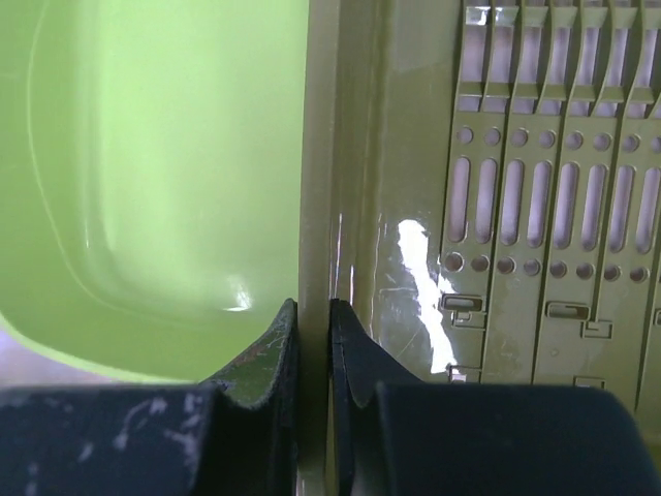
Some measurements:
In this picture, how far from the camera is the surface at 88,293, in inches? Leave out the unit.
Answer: 13
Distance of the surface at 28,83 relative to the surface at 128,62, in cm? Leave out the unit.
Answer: 8
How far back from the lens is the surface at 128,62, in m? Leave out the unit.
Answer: 0.33
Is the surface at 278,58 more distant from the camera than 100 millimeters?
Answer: yes
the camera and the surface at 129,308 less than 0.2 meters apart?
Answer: no
